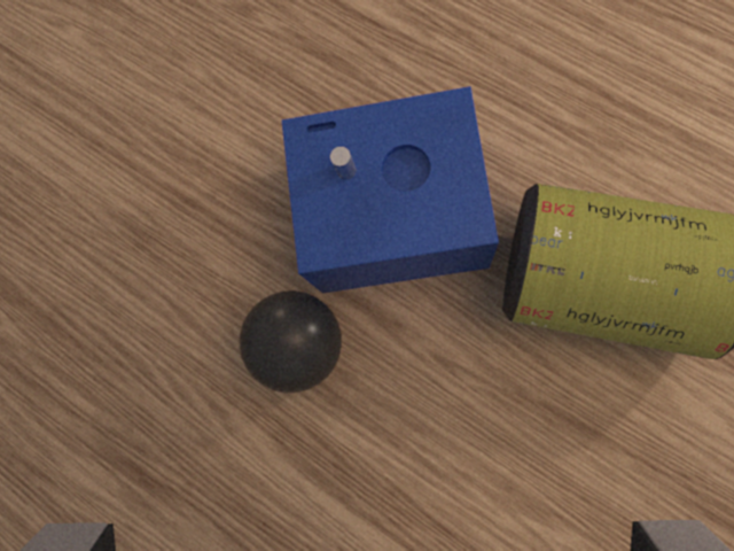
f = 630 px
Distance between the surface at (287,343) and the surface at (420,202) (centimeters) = 9.9
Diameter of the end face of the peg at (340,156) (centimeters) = 1.0
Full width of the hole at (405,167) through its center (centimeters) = 2.5
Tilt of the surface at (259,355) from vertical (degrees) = 60
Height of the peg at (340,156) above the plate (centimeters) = 2.1
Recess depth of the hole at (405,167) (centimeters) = 0.6
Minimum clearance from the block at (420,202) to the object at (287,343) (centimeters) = 0.5
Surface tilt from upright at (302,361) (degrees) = 53
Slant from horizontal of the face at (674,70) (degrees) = 0
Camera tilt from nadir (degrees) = 13
